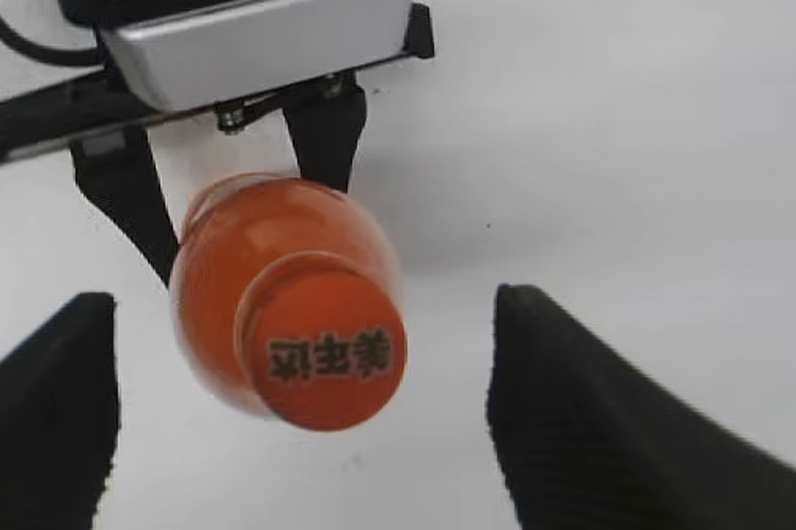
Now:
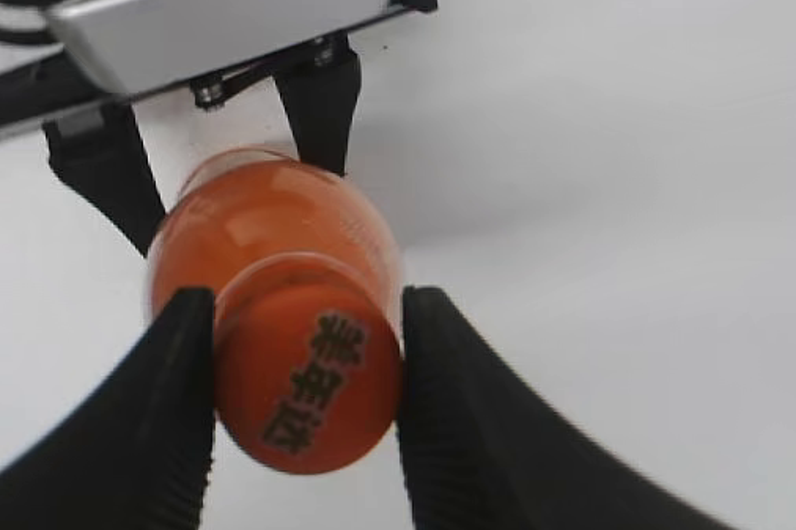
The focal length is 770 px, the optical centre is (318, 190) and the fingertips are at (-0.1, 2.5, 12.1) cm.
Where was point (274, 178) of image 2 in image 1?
[287, 193]
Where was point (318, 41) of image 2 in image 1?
[329, 77]
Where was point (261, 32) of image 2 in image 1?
[296, 61]
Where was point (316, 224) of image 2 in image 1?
[328, 230]
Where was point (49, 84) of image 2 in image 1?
[84, 104]
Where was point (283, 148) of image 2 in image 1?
[289, 174]
